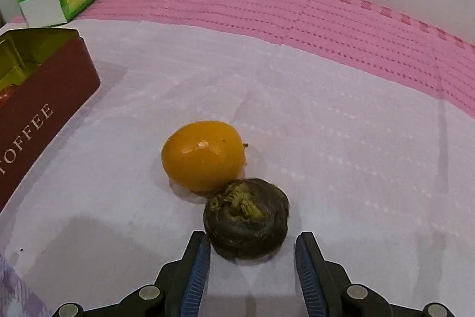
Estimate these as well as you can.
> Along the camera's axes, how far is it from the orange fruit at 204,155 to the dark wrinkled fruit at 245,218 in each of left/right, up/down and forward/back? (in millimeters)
18 millimeters right / 26 millimeters down / 9 millimeters back
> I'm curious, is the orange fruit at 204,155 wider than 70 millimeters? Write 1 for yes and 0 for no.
0
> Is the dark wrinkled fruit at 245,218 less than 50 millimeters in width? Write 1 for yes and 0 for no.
1
